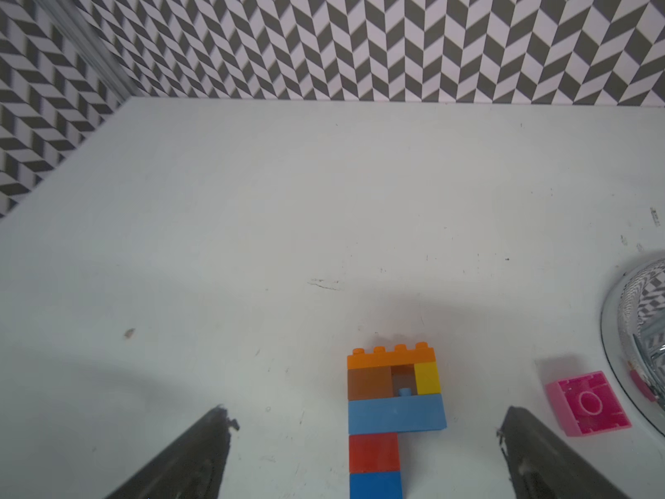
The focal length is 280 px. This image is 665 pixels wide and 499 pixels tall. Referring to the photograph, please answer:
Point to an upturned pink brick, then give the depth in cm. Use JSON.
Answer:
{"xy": [588, 403], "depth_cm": 16.6}

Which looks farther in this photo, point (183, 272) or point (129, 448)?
point (183, 272)

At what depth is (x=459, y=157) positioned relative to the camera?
12.40 inches

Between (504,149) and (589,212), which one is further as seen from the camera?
(504,149)

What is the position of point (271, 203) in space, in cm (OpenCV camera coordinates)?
(-7.0, -5.0, 33.7)

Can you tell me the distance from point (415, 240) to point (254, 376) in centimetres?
18.6

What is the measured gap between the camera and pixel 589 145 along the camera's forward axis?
288 mm

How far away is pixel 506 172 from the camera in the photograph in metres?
0.291

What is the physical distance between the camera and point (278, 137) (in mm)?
401

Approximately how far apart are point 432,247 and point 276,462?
0.210 metres

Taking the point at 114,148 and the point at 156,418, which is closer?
the point at 156,418

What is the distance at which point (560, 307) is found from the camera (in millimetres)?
210

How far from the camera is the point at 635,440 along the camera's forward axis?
0.159 meters

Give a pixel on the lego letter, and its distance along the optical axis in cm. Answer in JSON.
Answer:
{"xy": [394, 411], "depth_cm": 17.2}

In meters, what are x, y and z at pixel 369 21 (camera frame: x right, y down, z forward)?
(0.047, -0.265, 0.357)

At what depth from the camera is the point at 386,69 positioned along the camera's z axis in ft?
1.281

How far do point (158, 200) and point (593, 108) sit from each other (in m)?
0.548

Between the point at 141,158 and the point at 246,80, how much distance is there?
199 millimetres

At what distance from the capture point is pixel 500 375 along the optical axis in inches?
7.71
